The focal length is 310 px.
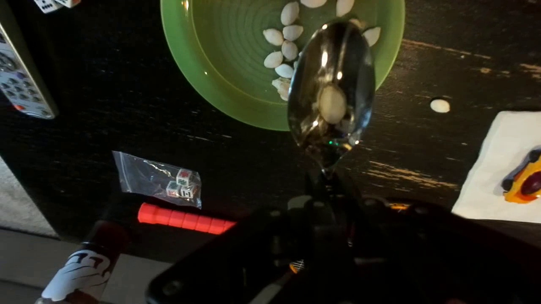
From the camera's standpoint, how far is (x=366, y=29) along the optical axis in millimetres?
243

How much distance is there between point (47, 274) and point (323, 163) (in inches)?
65.20

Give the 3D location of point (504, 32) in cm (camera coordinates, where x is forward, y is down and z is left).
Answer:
(23.4, -9.2, -17.4)

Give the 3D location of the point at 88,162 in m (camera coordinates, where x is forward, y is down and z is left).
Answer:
(0.418, 0.011, 0.248)

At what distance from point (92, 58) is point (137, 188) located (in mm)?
187

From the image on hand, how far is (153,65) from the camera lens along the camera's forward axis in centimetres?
30.1

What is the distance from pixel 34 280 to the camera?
1346 mm

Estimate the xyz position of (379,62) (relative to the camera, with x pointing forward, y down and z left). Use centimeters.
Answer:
(25.7, -7.7, -8.9)

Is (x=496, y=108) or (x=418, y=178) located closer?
(x=496, y=108)

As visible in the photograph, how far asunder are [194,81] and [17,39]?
180 millimetres

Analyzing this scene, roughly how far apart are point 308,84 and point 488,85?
0.687 ft

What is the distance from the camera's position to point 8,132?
0.40 m

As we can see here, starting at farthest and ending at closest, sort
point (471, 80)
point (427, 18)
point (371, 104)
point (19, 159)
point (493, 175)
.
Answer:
point (19, 159) → point (493, 175) → point (471, 80) → point (427, 18) → point (371, 104)

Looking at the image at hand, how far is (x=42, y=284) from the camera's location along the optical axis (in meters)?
1.33

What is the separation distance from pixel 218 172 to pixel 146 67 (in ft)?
0.50

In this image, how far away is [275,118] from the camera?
0.30m

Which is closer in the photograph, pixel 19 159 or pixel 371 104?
pixel 371 104

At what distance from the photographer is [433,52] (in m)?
0.25

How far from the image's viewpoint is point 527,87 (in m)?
0.26

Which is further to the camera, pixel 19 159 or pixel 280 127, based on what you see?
pixel 19 159

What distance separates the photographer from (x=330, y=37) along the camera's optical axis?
0.13m

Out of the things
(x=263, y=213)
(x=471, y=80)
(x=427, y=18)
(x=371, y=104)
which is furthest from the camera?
(x=471, y=80)

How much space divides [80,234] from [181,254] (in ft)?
0.62
